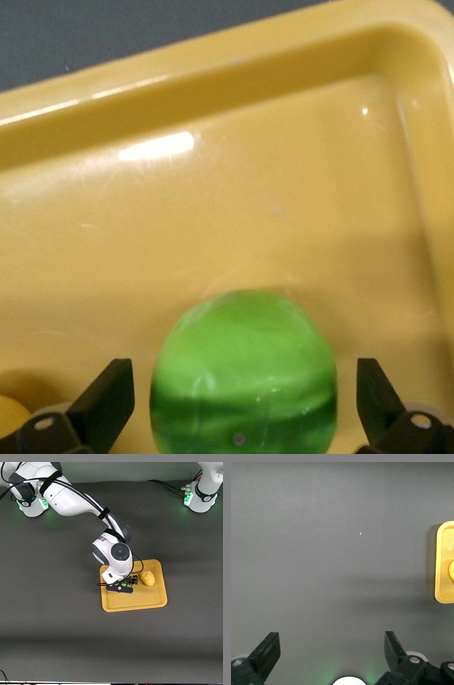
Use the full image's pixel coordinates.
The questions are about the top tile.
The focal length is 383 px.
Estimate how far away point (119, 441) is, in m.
0.198
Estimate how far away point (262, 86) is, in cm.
16.9
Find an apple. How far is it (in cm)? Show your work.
Position in the image: (243, 379)
Edges: (152, 381), (337, 381)
Size in pixels = 337 - 152 = 185 px
Physical size ≈ 6.7 cm
Depth = focal length × physical size / size in pixels = 383 × 6.7 / 185 = 13.9 cm
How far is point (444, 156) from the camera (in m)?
0.162
